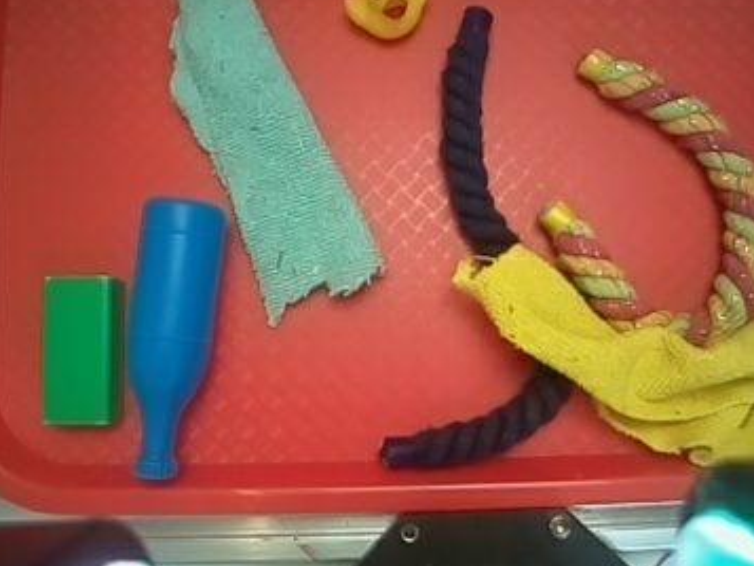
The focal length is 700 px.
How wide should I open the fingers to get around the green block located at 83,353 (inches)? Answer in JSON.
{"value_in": 1.2}
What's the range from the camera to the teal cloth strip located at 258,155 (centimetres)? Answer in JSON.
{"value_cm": 29.1}
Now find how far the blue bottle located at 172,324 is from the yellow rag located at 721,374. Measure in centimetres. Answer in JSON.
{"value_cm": 21.8}
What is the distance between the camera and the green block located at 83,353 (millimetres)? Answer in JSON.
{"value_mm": 276}
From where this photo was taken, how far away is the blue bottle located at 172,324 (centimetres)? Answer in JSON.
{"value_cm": 27.0}
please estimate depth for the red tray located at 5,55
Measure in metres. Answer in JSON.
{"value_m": 0.296}
